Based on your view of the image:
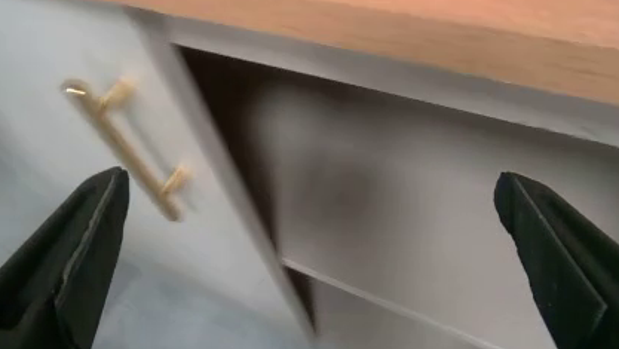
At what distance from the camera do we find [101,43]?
0.828 feet

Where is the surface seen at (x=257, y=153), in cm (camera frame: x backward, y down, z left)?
(-60.2, -2.5, 6.5)

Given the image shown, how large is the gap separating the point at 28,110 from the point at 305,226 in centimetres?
29.6

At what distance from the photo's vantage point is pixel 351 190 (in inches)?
22.07

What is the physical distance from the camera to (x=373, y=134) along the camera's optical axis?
60.1 cm

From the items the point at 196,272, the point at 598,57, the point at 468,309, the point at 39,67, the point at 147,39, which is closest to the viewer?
the point at 598,57

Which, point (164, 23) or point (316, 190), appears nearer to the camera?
point (164, 23)

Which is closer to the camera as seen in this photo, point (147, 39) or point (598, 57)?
point (598, 57)

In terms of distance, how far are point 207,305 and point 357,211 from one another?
508mm

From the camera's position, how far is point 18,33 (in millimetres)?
289

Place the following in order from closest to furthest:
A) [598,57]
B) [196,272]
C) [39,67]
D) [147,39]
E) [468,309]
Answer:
[598,57], [147,39], [39,67], [468,309], [196,272]

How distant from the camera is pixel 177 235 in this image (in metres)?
0.526

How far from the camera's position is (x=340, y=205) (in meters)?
0.553

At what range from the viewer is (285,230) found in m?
0.542

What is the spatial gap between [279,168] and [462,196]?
0.691 feet

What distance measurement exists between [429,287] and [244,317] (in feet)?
1.654

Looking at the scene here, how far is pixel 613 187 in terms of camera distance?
0.515 meters

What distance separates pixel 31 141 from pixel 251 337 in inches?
21.63

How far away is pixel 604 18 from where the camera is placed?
15.2 centimetres

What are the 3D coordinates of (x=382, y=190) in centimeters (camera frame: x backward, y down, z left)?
(-55.5, 1.9, -8.2)

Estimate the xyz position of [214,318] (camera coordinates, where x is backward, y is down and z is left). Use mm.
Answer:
(-911, 277, 183)

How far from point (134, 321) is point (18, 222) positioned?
33.7 cm

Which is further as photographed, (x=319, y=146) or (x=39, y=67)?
(x=319, y=146)
